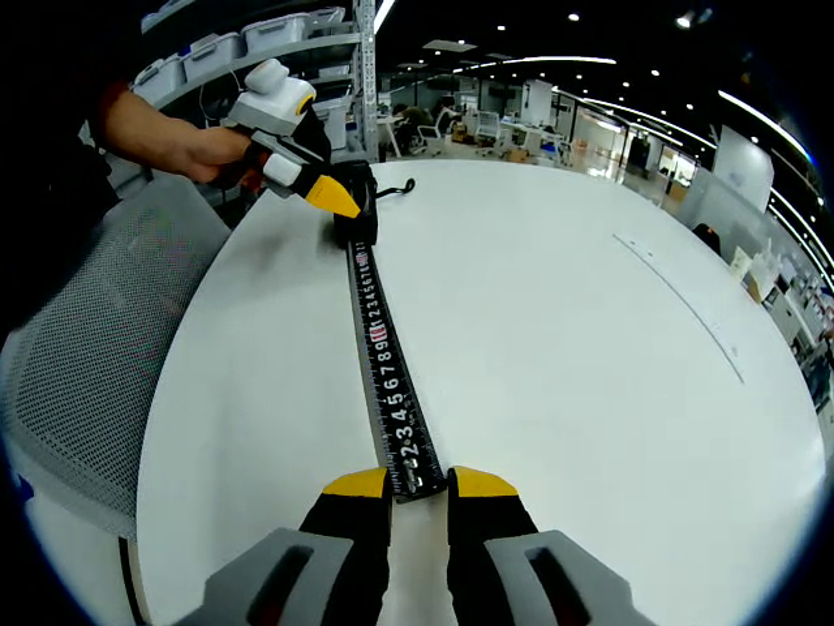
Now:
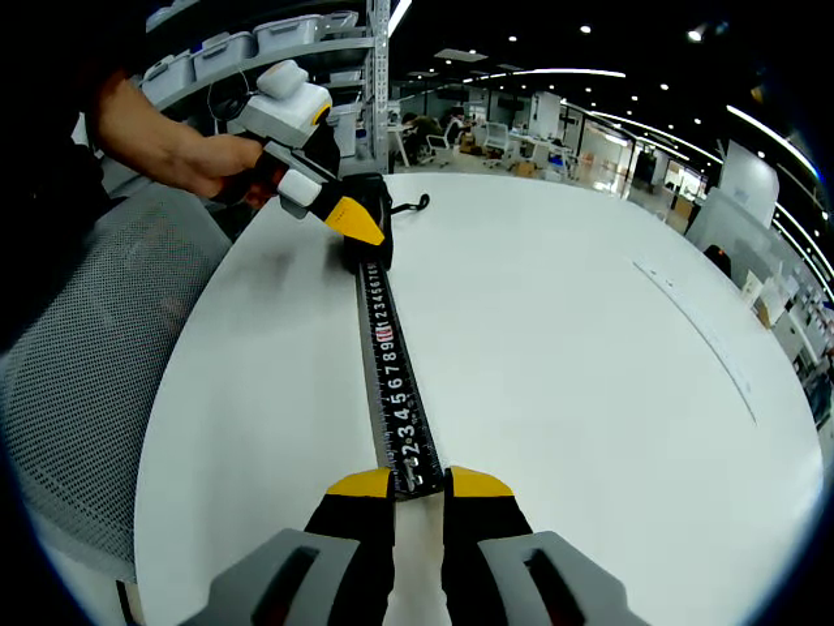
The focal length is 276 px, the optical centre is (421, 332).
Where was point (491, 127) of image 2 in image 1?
[483, 115]
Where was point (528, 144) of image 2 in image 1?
[520, 131]
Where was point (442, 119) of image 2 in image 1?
[433, 109]
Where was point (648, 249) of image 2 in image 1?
[632, 226]
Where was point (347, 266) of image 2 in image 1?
[338, 244]
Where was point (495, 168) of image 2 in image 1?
[488, 156]
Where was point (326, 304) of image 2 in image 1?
[319, 276]
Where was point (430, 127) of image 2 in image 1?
[421, 117]
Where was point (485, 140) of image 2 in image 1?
[477, 129]
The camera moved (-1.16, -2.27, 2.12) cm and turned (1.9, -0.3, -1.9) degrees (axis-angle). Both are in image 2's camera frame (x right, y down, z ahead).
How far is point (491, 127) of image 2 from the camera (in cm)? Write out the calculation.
Match in image 1: (483, 115)
Lens distortion: too large to triangulate
Depth by eye: about 330.3 cm
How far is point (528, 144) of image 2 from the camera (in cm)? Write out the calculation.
Match in image 1: (520, 131)
Lens distortion: too large to triangulate
Depth by eye: about 339.9 cm
